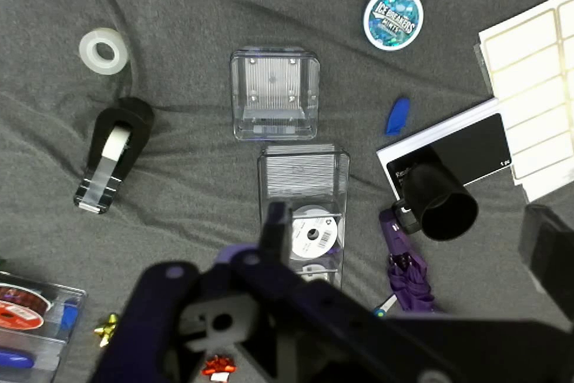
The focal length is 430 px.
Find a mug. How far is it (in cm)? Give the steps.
Pixel: (438, 192)
Edge pixels: (408, 169), (464, 233)
Apparent size = sqrt((464 - 408)**2 + (233 - 169)**2) = 85 px
Actual size ~ 12.4 cm
Distance = focal length * actual size / apparent size = 430 * 12.4 / 85 = 62.7 cm
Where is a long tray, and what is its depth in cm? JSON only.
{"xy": [301, 176], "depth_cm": 67.1}
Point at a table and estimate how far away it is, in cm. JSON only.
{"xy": [200, 12], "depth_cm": 53.8}
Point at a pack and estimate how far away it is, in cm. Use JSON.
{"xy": [470, 142], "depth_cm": 68.1}
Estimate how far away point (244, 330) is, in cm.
11.6
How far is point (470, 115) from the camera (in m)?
0.66
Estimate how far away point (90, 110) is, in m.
0.57
